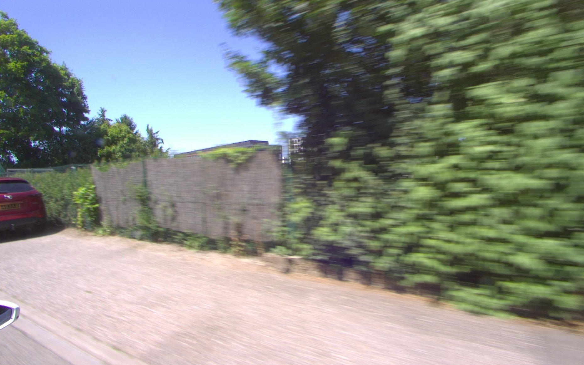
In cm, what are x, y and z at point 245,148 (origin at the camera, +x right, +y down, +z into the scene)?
(-76, -53, 502)

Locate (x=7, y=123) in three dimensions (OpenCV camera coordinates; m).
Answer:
(-22.80, -4.56, 24.54)

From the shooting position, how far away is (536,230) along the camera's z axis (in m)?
2.80

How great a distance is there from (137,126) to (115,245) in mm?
56953

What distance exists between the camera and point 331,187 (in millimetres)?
4046

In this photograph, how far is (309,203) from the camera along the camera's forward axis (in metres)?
4.23

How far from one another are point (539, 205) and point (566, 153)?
0.48 metres

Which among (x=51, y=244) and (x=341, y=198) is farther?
(x=51, y=244)

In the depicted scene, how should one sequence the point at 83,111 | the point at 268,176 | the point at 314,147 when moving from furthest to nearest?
the point at 83,111
the point at 268,176
the point at 314,147

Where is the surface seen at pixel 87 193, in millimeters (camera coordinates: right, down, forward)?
(-5357, 270, 7991)

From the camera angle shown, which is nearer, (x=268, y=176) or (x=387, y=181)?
(x=387, y=181)

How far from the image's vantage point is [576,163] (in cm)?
248

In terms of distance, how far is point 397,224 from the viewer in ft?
11.3

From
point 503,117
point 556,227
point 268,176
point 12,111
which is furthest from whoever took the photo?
point 12,111

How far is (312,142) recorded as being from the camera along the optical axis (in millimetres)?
4147

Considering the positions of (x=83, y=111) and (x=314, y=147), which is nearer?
(x=314, y=147)

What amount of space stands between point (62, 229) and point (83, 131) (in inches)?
938

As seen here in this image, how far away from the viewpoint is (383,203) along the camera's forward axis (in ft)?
11.7

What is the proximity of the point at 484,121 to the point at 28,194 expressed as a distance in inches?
397

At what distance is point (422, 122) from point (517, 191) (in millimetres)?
1003

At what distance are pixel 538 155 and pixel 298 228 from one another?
2944 millimetres

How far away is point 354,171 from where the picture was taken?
3689 millimetres

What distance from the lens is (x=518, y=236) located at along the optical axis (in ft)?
9.25
